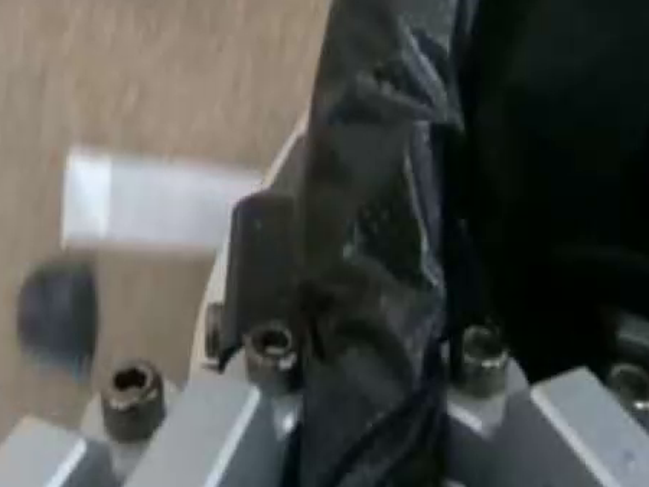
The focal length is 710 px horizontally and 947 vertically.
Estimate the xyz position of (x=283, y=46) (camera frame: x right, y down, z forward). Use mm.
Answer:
(-35, -125, 593)

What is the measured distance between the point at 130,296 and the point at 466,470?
394 mm

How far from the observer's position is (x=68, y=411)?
427 millimetres

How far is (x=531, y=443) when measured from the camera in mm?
92

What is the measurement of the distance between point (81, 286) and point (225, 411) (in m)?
0.40

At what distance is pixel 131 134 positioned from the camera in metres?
0.51

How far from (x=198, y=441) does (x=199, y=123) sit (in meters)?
0.47

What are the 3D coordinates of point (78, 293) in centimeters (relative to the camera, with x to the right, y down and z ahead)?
(-16.1, 2.5, 45.4)

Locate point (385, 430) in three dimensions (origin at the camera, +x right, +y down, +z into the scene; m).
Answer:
(0.008, 0.019, 0.098)

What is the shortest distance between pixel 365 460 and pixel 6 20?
1.623ft

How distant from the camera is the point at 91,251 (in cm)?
46.7

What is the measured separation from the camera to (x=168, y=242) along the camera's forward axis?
0.49 metres

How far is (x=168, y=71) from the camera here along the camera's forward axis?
0.54 meters

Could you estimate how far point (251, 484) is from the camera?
0.296ft

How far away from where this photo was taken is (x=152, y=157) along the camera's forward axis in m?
0.51

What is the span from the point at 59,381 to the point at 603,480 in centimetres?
40.5

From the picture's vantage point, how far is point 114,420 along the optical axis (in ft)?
0.32
